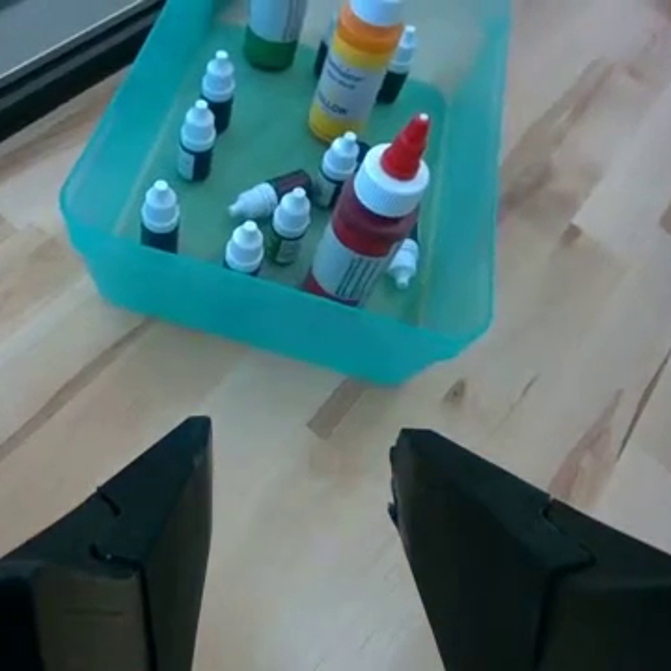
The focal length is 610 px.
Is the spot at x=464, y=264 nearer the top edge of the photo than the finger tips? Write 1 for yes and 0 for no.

1

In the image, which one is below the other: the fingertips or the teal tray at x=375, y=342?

the fingertips

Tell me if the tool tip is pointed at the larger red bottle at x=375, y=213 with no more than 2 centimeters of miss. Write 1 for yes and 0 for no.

0

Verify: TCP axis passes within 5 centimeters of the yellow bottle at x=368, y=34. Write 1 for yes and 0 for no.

0

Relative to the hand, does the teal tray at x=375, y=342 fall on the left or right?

right

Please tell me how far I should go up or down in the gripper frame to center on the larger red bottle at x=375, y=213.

2.0 centimeters up

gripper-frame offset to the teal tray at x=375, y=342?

4.1 centimeters right / 3.3 centimeters down / 14.7 centimeters forward

